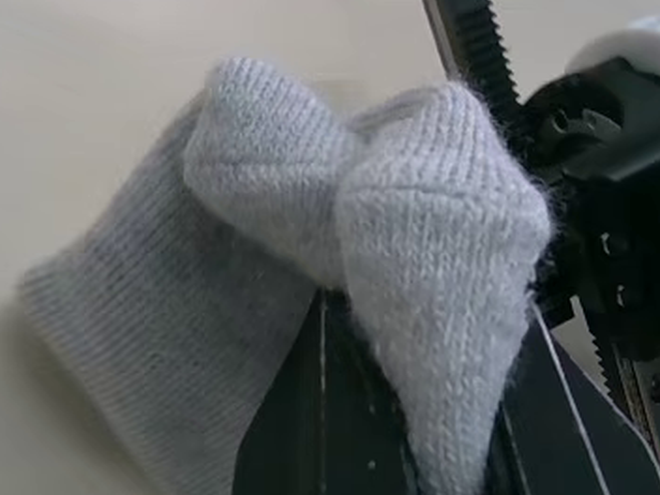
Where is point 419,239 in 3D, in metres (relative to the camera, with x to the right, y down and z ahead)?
(0.008, -0.001, 0.065)

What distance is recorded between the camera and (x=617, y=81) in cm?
14.2

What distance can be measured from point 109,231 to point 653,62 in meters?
0.107

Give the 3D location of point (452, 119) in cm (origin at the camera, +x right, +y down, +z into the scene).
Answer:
(1.3, -1.3, 7.7)

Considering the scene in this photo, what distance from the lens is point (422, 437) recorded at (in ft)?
0.201

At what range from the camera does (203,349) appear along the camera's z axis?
0.325ft

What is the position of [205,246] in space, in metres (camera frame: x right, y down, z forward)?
(-0.016, 0.000, 0.096)

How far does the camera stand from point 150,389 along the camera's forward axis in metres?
0.103

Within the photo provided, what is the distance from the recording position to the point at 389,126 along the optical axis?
8.3cm

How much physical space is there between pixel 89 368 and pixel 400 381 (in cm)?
5.7

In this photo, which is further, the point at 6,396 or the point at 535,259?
the point at 6,396

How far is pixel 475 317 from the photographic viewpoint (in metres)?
0.064

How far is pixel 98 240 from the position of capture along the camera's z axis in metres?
0.100

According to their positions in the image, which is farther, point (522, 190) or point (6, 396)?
point (6, 396)

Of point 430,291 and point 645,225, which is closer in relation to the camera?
point 430,291

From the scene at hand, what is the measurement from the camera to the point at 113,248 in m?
0.099

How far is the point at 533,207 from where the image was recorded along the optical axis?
0.068 metres

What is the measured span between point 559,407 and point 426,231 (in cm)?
1.9

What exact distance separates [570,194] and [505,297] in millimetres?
63

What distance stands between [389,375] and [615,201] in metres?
0.068

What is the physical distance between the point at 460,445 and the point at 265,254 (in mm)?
41
